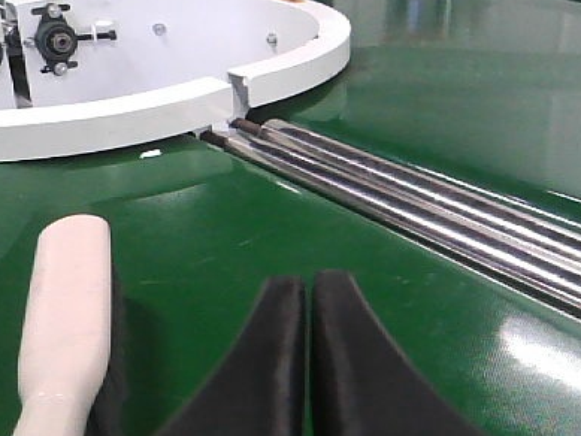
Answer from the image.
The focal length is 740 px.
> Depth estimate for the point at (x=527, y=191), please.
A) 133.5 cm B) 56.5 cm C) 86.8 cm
B
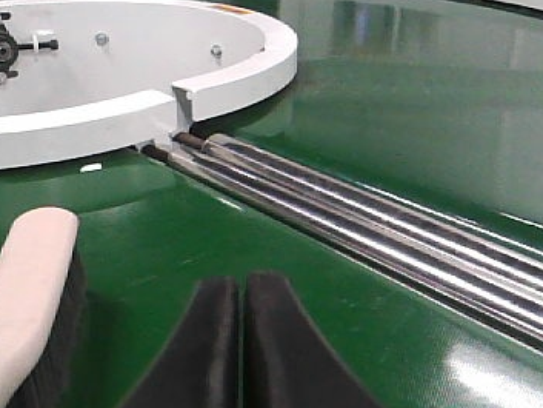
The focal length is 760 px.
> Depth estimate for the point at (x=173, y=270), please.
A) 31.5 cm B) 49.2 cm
B
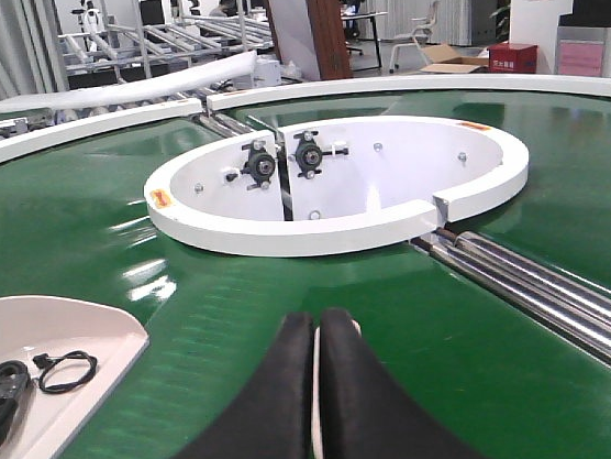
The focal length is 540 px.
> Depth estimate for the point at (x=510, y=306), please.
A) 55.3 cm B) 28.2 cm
A
